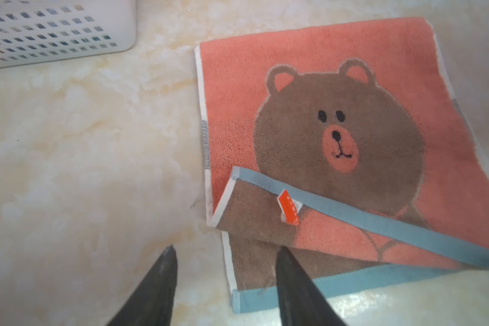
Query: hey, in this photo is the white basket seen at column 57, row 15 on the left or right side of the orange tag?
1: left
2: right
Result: 1: left
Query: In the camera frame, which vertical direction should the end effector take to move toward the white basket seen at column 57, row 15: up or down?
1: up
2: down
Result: 1: up
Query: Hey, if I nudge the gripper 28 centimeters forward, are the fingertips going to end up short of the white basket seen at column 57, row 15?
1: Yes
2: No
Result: 2: No
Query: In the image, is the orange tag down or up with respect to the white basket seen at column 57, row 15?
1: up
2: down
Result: 2: down
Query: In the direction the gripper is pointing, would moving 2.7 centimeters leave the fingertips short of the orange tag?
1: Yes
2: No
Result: 1: Yes
